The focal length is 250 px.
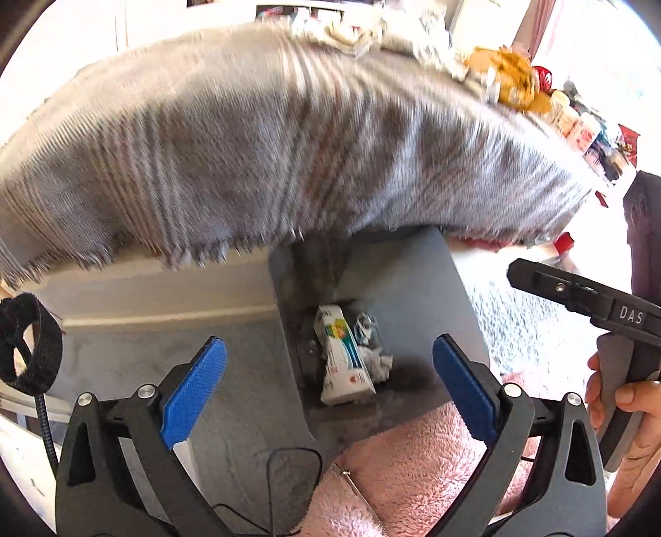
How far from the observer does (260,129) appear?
124 millimetres

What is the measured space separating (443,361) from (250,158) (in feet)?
0.487

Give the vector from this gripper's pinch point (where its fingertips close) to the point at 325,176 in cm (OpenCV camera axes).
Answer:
(-0.4, -9.7, 3.9)

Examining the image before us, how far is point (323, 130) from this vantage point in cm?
13.6

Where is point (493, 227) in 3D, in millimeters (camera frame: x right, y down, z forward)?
(226, -54, 301)

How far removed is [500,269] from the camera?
0.592m

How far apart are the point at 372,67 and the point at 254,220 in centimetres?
16.8

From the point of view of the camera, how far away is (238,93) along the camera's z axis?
108mm

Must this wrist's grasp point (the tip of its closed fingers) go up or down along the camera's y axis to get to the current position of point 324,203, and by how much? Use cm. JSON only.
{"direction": "up", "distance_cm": 8.4}

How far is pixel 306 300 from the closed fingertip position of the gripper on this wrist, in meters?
0.101

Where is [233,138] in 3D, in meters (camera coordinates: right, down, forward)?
(-0.055, -0.072, 0.123)

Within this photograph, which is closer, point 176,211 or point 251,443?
point 176,211

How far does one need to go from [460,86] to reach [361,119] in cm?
20.2

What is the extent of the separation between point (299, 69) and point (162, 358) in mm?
449

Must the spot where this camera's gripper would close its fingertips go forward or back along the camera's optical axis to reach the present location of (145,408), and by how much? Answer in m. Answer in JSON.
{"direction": "back", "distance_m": 0.080}

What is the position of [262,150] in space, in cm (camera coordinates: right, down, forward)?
(-4.0, -6.9, 13.7)

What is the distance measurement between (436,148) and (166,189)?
0.621 ft

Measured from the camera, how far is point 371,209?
8.42 inches

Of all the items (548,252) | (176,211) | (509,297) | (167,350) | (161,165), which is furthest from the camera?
(548,252)

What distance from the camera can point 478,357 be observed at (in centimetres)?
22.4

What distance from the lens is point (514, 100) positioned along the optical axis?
0.207m

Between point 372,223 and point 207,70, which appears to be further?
point 372,223

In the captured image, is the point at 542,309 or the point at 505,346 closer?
the point at 505,346

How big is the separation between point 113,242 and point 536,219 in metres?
0.538

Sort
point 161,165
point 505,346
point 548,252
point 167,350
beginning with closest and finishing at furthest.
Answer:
point 161,165
point 167,350
point 505,346
point 548,252

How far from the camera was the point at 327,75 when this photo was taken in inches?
5.27

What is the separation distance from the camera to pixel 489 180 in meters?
0.205
